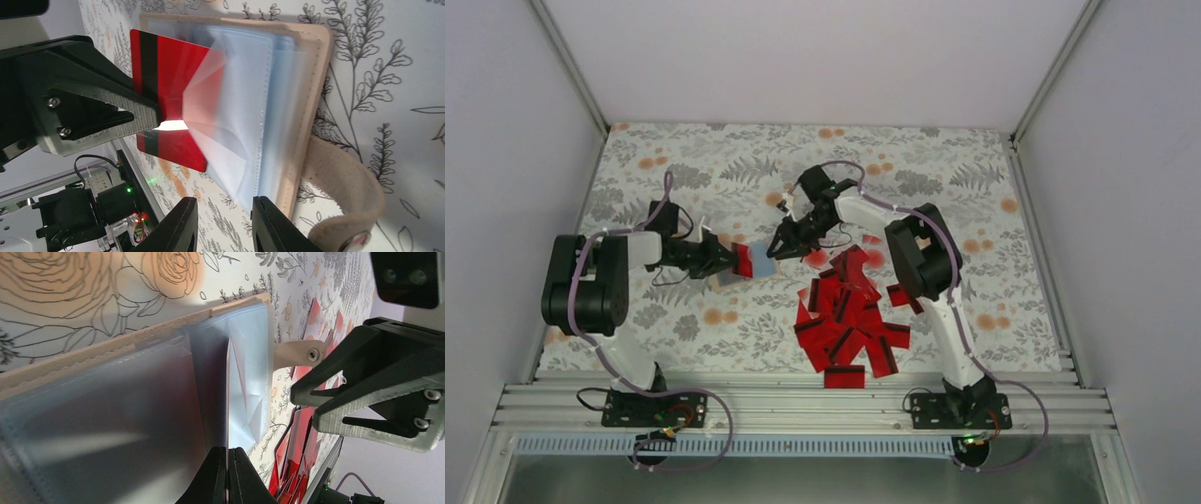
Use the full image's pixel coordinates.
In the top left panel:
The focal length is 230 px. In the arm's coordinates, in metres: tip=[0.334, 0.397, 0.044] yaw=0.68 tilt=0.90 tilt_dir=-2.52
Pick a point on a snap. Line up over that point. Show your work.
Snap: at (356, 241)
Going straight down, the gripper lands at: (269, 185)
Error right in the image ≈ 0.042 m
Error up in the image ≈ 0.004 m
Image right, in the arm's axes = (cos(yaw), sin(yaw)) = (cos(0.68), sin(0.68)) = (0.778, 0.629)
Image up, in the arm's axes = (-sin(yaw), cos(yaw)) = (-0.629, 0.778)
Move = error right × image right + error up × image up = 0.042 × (0.778, 0.629) + 0.004 × (-0.629, 0.778) = (0.030, 0.030) m
Goal = tip + move = (0.334, 0.397) + (0.030, 0.030) = (0.364, 0.427) m
Distance to move = √(0.030² + 0.030²) = 0.042 m
Lined up already (within 0.02 m)? 0.042 ≥ 0.02, so no
